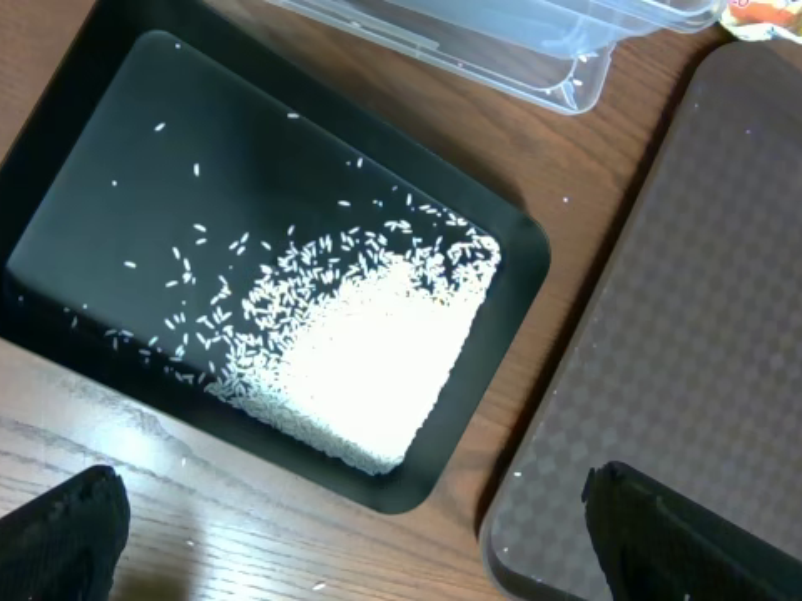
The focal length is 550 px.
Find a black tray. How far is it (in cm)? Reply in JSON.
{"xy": [32, 323], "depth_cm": 29.0}
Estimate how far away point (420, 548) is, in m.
0.351
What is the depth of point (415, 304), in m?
0.338
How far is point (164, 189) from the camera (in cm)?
30.2
